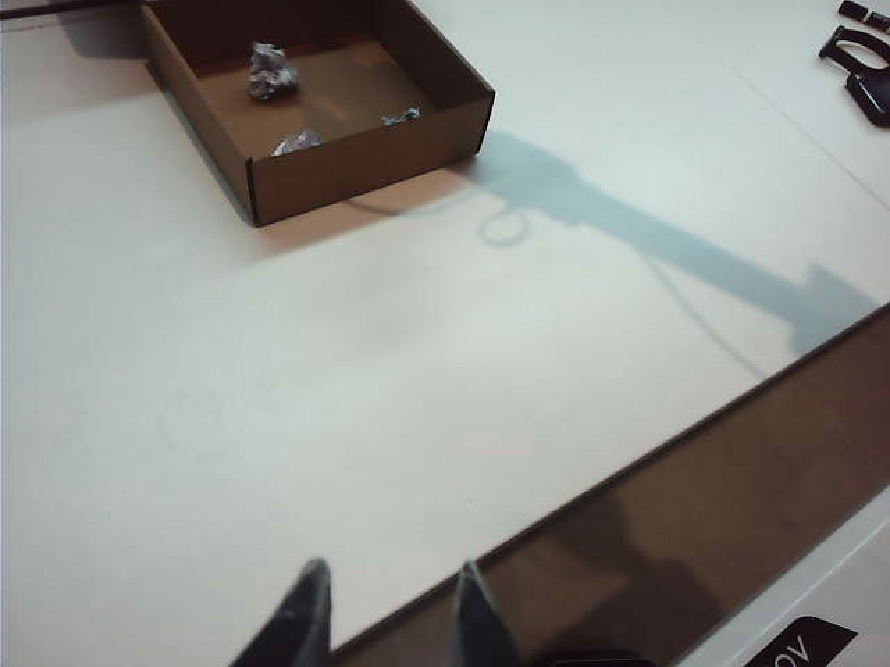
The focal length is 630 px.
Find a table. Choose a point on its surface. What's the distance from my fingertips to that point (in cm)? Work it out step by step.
Where the fingertips would meet: at (395, 588), depth: about 9.5 cm
Table: at (349, 361), depth: about 42.0 cm
Forward = object depth - fingertip depth = 42.0 - 9.5 = 32.5 cm
Right of the fingertips: about -6.2 cm
Down from the fingertips: about -2.0 cm
Distance = sqrt(forward^2 + right^2 + down^2) = sqrt(32.5^2 + (-6.2)^2 + (-2.0)^2) = 33.1 cm
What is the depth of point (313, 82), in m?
0.558
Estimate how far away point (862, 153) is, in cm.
66.1
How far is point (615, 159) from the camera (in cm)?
58.2
